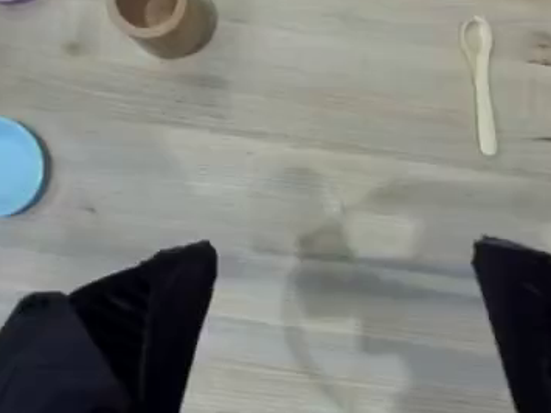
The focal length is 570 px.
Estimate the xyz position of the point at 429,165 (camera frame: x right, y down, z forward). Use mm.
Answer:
(124, -33, 449)

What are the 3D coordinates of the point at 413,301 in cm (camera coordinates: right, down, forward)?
(11.2, 7.8, 45.1)

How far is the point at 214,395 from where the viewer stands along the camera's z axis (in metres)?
0.468

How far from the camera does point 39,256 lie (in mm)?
481

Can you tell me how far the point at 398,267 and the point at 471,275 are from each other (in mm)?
59

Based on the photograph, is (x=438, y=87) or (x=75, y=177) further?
(x=75, y=177)

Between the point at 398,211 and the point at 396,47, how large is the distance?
13.3 cm

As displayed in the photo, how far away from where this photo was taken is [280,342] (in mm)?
463

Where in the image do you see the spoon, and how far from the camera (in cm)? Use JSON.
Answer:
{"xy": [481, 83], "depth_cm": 44.2}

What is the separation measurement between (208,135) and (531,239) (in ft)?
0.900

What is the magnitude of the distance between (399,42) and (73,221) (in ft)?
0.981

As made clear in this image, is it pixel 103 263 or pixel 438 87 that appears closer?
pixel 438 87

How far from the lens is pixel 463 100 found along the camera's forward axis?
446mm

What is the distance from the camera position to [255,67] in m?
0.463

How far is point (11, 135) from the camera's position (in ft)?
1.559

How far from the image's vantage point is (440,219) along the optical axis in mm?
448

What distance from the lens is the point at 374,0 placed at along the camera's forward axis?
0.452 metres
